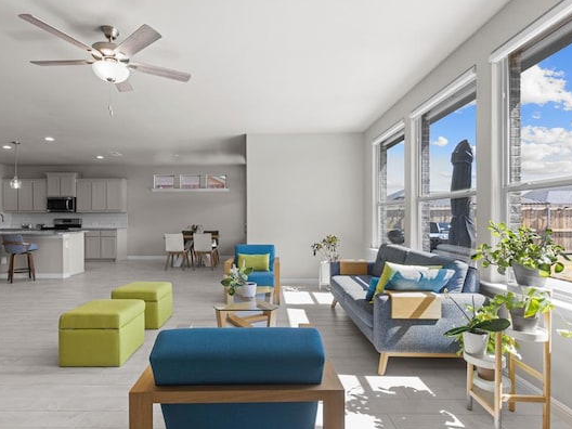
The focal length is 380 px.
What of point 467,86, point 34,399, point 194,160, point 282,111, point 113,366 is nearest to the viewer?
point 34,399

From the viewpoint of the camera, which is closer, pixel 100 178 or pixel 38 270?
pixel 38 270

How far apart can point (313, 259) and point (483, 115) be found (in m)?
4.11

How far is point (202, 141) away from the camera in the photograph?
7.62 meters

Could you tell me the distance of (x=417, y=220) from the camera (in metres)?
4.86

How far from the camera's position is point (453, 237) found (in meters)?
4.12

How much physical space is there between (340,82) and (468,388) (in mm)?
3359

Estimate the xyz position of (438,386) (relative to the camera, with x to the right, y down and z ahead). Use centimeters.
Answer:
(108, 123, 273)

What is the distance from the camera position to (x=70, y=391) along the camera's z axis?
2.49 m

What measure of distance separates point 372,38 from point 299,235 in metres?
4.02

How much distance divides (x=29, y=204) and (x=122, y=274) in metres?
4.78

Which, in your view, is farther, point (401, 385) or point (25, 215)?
point (25, 215)

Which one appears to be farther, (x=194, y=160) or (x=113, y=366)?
(x=194, y=160)

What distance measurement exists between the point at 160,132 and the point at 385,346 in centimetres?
563

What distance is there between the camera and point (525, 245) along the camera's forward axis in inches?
86.6

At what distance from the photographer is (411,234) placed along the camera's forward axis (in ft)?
16.1

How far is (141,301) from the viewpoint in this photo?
11.5 feet

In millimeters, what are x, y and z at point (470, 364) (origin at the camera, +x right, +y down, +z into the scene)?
(1142, 933, 2381)

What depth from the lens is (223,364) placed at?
51.6 inches

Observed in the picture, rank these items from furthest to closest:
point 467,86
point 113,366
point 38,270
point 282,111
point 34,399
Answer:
point 38,270 > point 282,111 > point 467,86 > point 113,366 > point 34,399

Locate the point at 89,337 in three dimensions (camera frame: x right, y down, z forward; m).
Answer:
(-1.58, 0.99, 2.91)

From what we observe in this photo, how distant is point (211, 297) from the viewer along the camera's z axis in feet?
18.1

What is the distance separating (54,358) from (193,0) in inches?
121
